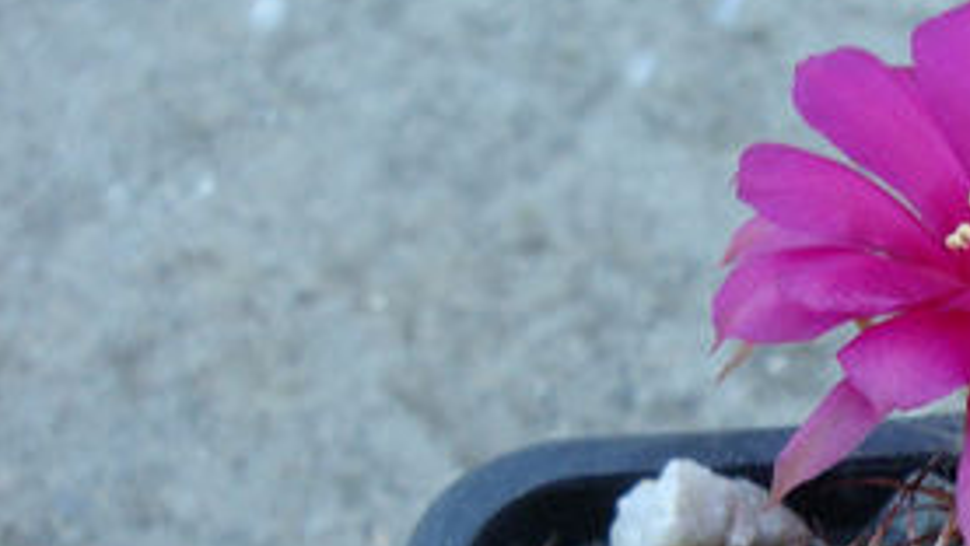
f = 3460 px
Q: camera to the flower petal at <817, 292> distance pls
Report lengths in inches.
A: 6.5
